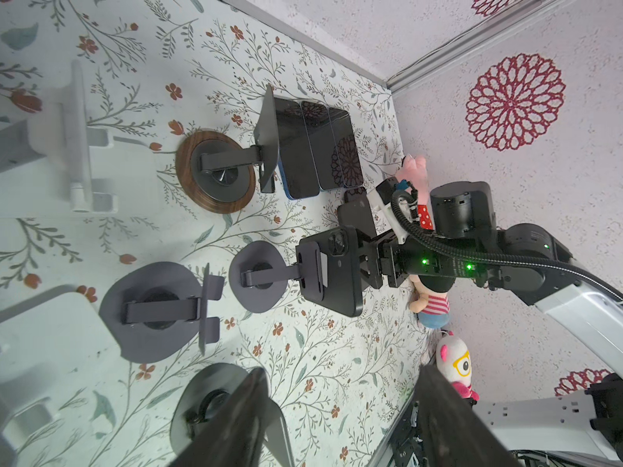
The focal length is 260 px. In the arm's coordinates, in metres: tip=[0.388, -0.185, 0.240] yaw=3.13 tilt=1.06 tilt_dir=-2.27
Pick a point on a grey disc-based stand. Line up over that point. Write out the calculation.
Grey disc-based stand: pixel (155, 304)
Where the gripper would land: (151, 340)
Gap right in the picture ≈ -0.010 m
Gap up in the picture ≈ 0.030 m
Picture right, in the arm's axes = (cos(yaw), sin(yaw)) = (cos(3.13), sin(3.13)) = (-1.000, 0.012)
Picture up, in the arm's axes = (-sin(yaw), cos(yaw)) = (-0.012, -1.000)
Move = gap right * picture right + gap up * picture up = -0.010 * (-1.000, 0.012) + 0.030 * (-0.012, -1.000) = (0.010, -0.030) m
Target = tip + move = (0.388, -0.185) + (0.010, -0.030) = (0.398, -0.215) m
Distance to move = sqrt(0.010^2 + (-0.030)^2) = 0.032 m
Lined up before moving (within 0.02 m)? 0.032 >= 0.02, so no
